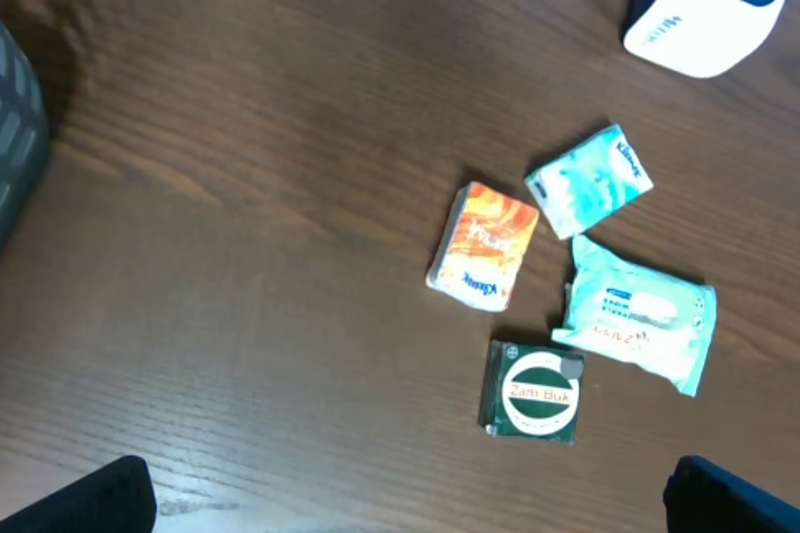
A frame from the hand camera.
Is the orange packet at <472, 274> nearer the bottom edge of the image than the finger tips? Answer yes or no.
No.
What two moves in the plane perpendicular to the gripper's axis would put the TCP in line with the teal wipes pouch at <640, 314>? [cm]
16.3 cm to the right, 10.0 cm down.
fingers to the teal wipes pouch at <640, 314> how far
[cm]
32.0 cm.
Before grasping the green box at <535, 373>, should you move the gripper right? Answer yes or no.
Yes.
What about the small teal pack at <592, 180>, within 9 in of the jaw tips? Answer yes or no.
No.
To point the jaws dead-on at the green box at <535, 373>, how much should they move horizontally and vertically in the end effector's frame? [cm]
8.7 cm to the right, 13.1 cm down.
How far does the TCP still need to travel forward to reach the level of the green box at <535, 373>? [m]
0.230 m.
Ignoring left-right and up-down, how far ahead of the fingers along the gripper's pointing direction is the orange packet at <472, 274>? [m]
0.250 m.
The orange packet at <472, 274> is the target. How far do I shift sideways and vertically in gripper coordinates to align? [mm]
44 mm to the right, 68 mm down.
